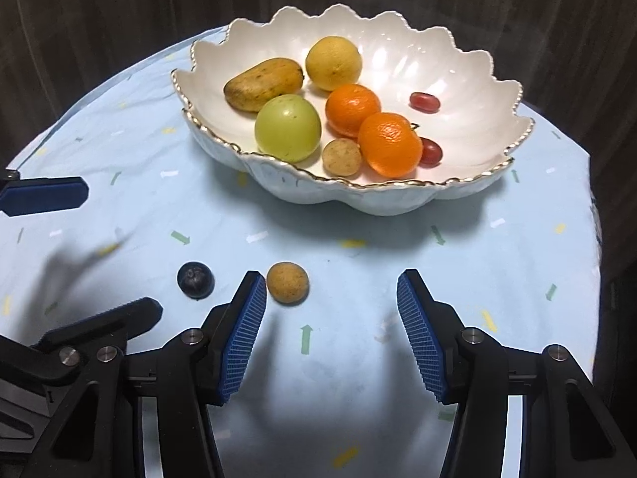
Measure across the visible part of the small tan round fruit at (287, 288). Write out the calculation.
Real size: about 2.3 cm
Endpoints: (287, 261), (287, 305)
Size in the image = 305 - 261 = 44 px
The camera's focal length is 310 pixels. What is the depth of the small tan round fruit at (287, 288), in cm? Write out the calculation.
Distance from the camera = focal length * real size / size in the image = 310 * 2.3 / 44 = 16.2 cm
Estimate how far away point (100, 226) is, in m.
0.17
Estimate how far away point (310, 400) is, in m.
0.12
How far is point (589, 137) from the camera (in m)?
0.40
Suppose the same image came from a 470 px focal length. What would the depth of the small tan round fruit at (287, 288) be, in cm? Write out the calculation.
Distance from the camera = focal length * real size / size in the image = 470 * 2.3 / 44 = 24.6 cm
